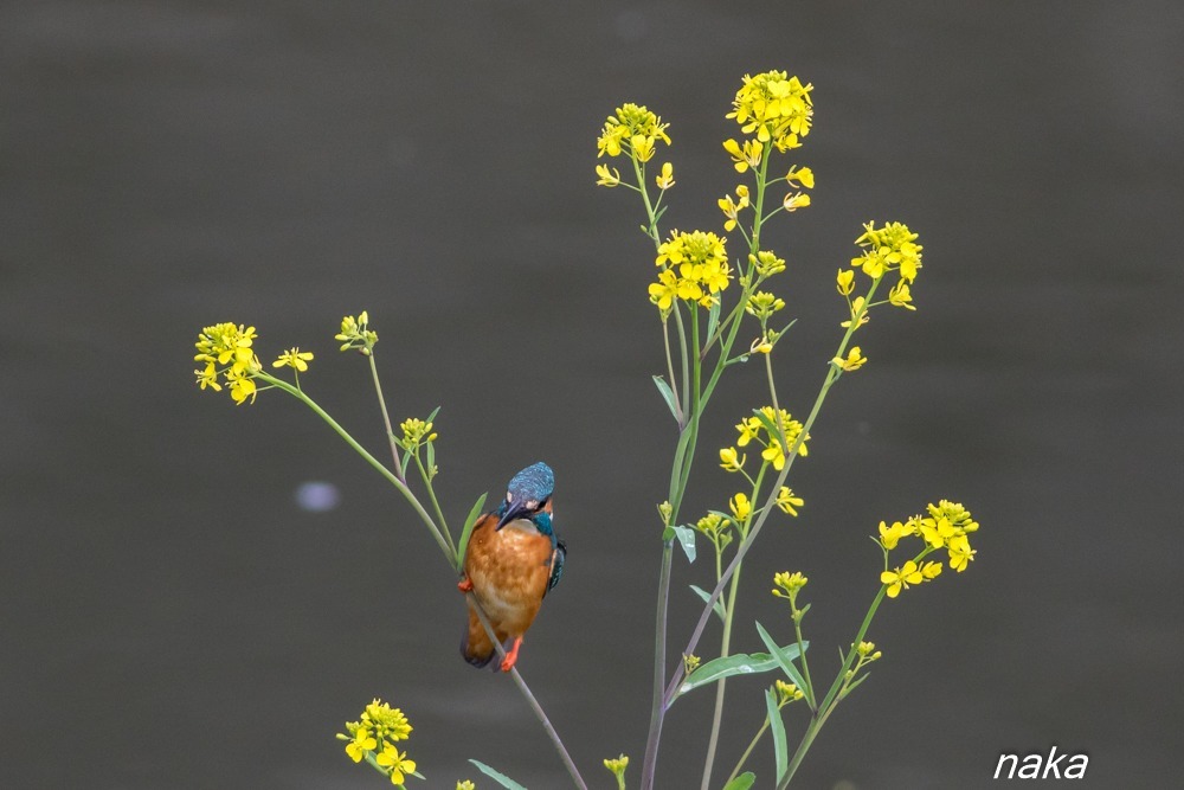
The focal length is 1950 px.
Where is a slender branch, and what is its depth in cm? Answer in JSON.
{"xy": [387, 421], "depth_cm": 110.2}
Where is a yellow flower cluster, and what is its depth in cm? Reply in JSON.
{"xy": [935, 538], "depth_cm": 114.6}
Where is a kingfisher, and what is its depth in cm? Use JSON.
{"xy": [512, 566], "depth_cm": 121.3}
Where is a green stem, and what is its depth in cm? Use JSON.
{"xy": [370, 460], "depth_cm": 112.1}
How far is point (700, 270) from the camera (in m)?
1.092
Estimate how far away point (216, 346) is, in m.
1.125
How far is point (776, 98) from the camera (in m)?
1.125
